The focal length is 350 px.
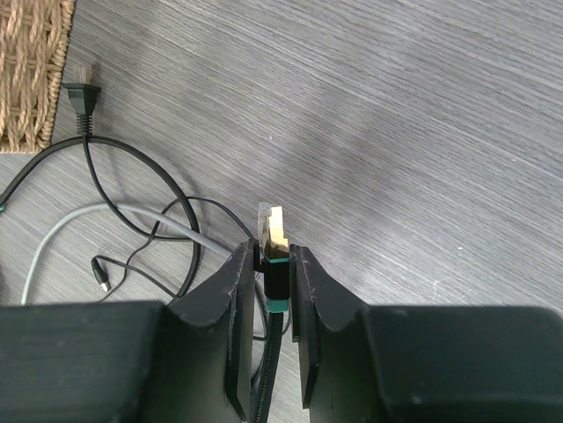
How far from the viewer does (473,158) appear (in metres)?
0.219

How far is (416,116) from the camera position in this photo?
22.5 cm

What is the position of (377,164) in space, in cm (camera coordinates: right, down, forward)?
(6.6, -3.2, 23.8)

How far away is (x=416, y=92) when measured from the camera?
222mm

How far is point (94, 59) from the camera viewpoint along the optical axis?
11.52 inches

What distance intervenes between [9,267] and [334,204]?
1.227 feet

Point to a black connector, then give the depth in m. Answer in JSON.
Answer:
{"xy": [274, 225], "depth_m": 0.135}

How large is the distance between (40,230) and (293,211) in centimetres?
27.7

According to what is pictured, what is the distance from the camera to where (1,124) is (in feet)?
0.914

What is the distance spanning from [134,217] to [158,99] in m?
0.108

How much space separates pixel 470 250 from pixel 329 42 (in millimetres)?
169

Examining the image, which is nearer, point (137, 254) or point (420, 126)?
point (420, 126)

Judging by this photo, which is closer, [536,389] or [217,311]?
[536,389]

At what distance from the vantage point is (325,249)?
0.859 ft

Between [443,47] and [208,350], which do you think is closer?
[208,350]

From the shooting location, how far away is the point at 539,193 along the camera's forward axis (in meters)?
0.211

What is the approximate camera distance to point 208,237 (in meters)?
0.293

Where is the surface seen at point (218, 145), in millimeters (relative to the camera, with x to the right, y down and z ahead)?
(-51, -52, 273)
